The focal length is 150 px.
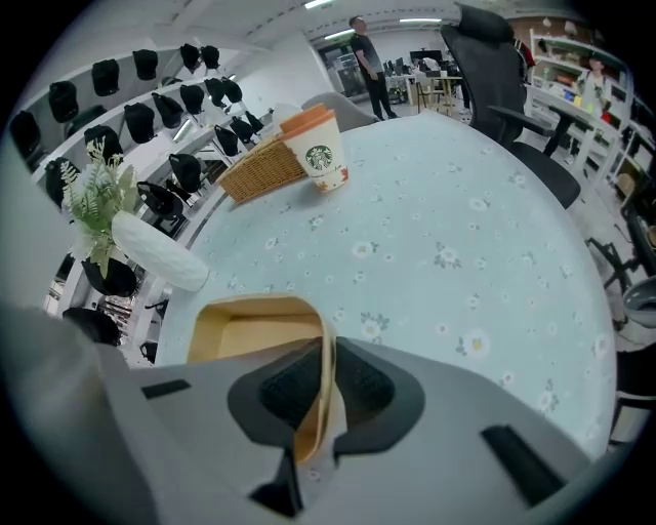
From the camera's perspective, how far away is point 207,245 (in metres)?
0.345

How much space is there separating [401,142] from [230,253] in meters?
0.407

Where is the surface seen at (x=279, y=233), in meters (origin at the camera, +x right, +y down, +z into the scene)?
(-0.083, -0.046, 0.236)

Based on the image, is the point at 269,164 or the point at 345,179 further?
the point at 269,164

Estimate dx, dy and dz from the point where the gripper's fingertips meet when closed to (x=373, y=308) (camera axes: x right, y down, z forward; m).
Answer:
(0.043, -0.014, 0.021)

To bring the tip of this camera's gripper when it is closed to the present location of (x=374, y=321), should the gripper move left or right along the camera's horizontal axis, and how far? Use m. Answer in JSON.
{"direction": "right", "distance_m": 0.043}

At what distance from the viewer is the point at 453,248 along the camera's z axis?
0.401 ft

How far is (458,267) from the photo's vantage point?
0.370ft

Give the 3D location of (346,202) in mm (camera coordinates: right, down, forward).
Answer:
(22, -85, 211)

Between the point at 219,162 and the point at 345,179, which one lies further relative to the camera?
the point at 219,162

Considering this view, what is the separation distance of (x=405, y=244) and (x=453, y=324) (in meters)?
0.084

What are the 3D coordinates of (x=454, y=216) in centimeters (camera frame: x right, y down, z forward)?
(13.0, -4.8, 13.6)

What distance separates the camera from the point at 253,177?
1.059 feet

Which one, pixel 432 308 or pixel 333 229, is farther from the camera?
pixel 333 229

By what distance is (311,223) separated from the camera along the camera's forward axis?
21.8 cm

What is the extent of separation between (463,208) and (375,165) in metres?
0.161

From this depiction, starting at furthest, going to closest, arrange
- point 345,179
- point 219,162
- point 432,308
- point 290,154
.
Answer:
point 219,162, point 290,154, point 345,179, point 432,308

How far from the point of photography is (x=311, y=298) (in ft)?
0.513

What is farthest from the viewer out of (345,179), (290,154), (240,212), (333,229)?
(240,212)

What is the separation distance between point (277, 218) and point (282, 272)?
4.71 inches

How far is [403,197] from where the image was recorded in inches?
6.93

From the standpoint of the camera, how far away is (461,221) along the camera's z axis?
0.425ft

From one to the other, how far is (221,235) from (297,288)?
30.1 centimetres

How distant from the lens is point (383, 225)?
6.56 inches

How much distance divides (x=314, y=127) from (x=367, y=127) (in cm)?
32.6

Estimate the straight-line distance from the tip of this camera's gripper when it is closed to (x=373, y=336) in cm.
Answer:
4.3
